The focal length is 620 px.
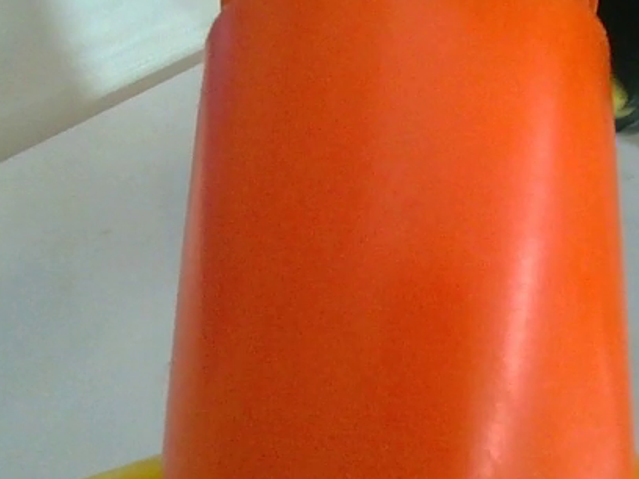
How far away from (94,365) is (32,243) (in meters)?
0.12

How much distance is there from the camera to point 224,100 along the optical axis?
7.1 centimetres

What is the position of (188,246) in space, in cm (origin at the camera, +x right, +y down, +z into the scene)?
(-1.5, 0.1, 7.2)

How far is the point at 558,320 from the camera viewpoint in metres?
0.06

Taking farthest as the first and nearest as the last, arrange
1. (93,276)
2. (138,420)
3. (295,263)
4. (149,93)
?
(149,93)
(93,276)
(138,420)
(295,263)

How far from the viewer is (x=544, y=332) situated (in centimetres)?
5.7

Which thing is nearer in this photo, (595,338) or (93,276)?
(595,338)

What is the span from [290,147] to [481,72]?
0.02m

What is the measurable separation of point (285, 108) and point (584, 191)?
0.108ft

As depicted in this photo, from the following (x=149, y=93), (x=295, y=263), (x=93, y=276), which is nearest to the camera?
(x=295, y=263)

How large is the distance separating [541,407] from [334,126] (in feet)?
0.11

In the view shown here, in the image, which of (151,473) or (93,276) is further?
(93,276)

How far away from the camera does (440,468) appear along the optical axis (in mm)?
53

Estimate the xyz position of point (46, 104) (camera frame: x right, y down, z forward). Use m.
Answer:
(-0.222, -0.111, 0.524)

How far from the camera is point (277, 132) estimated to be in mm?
63

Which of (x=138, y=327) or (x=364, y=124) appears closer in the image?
(x=364, y=124)

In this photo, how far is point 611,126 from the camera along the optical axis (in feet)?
0.24

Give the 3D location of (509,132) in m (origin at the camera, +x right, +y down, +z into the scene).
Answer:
(0.019, -0.011, 0.060)

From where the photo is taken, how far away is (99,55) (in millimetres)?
547

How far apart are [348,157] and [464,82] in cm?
1.4

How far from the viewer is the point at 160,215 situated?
0.46 metres

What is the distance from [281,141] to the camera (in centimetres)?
6.3

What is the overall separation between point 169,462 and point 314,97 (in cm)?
4.0
